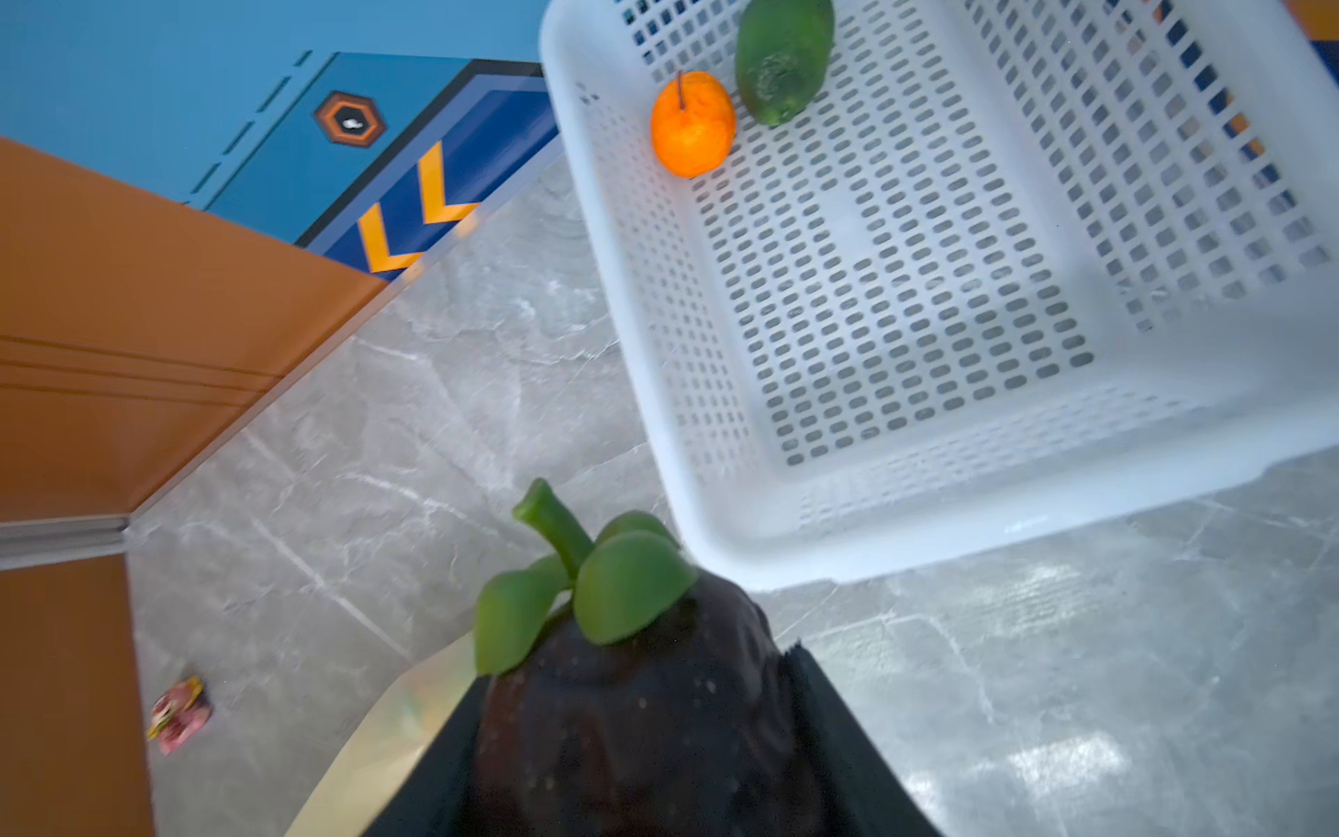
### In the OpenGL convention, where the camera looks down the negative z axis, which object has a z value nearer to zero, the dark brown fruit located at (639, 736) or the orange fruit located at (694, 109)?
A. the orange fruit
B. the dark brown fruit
B.

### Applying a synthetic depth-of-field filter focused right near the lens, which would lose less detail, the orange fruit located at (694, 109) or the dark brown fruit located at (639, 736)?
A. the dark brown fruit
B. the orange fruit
A.

